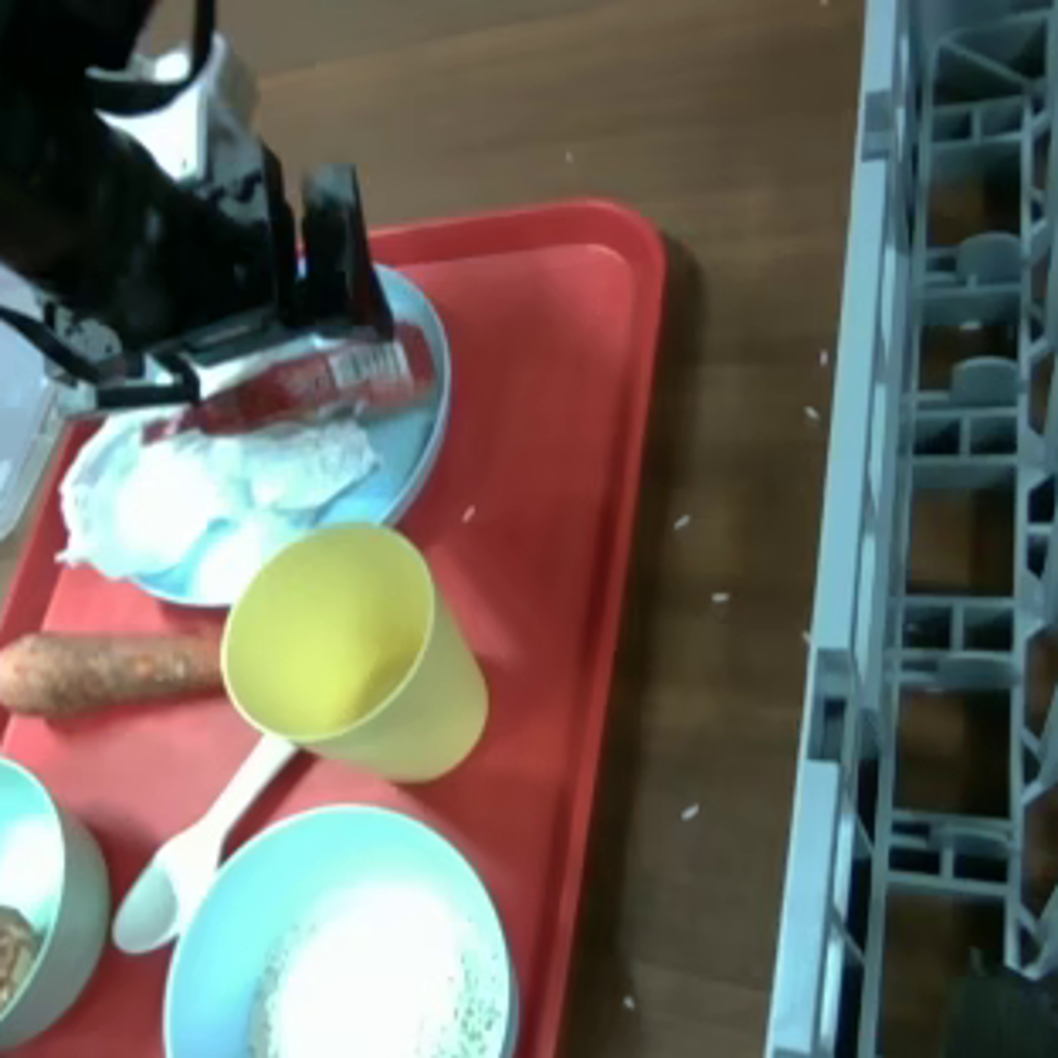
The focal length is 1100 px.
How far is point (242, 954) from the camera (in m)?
0.383
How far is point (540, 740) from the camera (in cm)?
39.9
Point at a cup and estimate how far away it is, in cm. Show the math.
Location: (350, 673)
Opposite edges: (286, 545), (404, 782)
Apparent size = sqrt((404 - 286)**2 + (782 - 545)**2) = 265 px
True size ~ 9.2 cm
Depth = focal length * true size / apparent size = 1100 * 9.2 / 265 = 38.2 cm
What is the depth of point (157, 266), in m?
0.354
